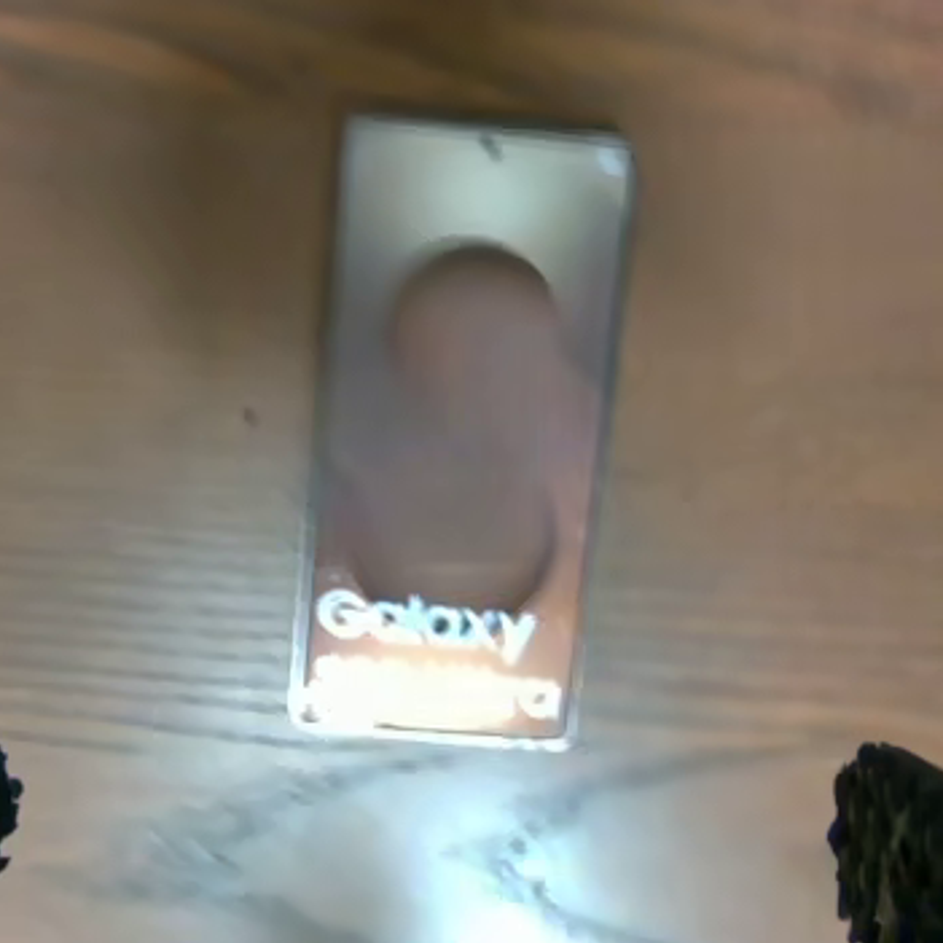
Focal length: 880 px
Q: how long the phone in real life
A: 0.164 m
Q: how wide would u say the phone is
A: 0.076 m
